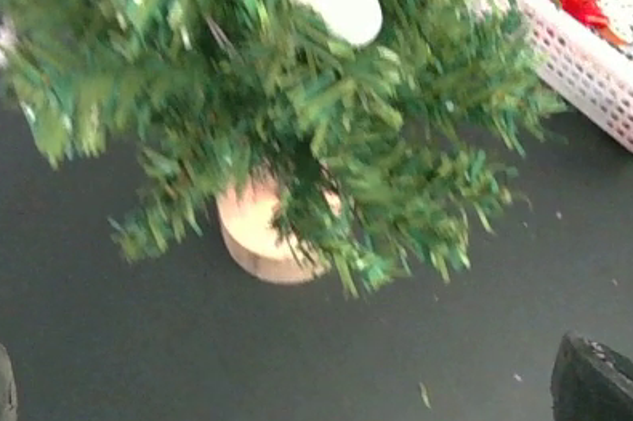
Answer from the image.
To bring the tool in line with the tree at pixel (169, 34), nudge it left.
Measured along the approach axis, the fingertips are short of the tree at pixel (169, 34) by 0.116 meters.
